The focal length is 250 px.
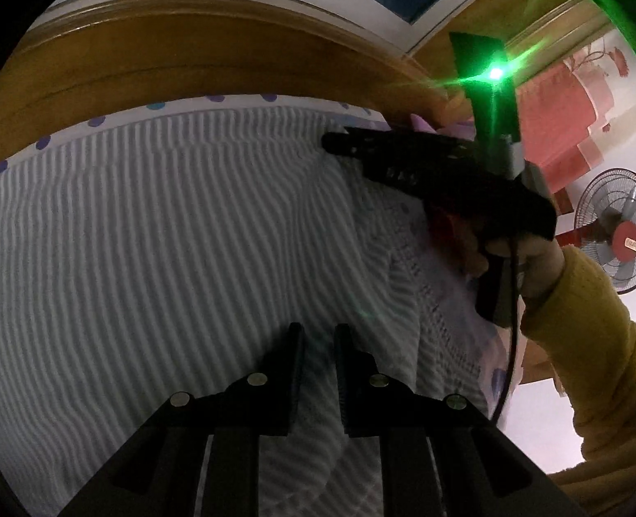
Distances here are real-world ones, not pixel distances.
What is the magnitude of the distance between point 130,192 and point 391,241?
0.173 meters

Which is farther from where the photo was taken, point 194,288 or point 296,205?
point 296,205

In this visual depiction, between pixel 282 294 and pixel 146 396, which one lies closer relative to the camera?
pixel 146 396

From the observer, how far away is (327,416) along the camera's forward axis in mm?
114

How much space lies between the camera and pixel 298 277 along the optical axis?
5.62 inches

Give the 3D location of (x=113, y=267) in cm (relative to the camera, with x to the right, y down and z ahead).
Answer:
(-9.4, 0.3, 8.8)

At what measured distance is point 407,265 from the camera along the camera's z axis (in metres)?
0.180

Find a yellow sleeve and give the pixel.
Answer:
(589, 339)

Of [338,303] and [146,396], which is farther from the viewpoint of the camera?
[338,303]

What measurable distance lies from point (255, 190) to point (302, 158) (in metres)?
0.051

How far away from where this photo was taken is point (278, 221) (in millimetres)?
145

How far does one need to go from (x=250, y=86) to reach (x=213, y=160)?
0.239 feet

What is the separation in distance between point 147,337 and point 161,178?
3.20 inches

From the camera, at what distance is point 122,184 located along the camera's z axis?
9.7 centimetres

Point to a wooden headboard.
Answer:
(199, 52)

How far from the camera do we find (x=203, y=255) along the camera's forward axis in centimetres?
11.6

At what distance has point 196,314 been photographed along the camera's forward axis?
0.345 ft

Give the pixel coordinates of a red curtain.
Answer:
[569, 113]

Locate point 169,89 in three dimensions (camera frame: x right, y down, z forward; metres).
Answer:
(-0.096, -0.110, 0.115)

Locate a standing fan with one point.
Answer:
(626, 237)

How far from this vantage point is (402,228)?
0.627ft
